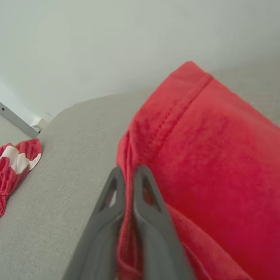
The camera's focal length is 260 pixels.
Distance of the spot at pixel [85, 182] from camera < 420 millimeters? yes
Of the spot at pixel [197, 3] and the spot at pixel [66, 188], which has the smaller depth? the spot at pixel [66, 188]
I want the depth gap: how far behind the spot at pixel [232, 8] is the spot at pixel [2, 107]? The spot at pixel [2, 107] is 654 millimeters farther back.
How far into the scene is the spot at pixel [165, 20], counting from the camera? Around 546 millimeters.
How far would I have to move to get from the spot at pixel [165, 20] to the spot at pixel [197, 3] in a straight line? ~80 millimeters
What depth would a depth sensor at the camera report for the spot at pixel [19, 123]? Approximately 1179 millimeters.
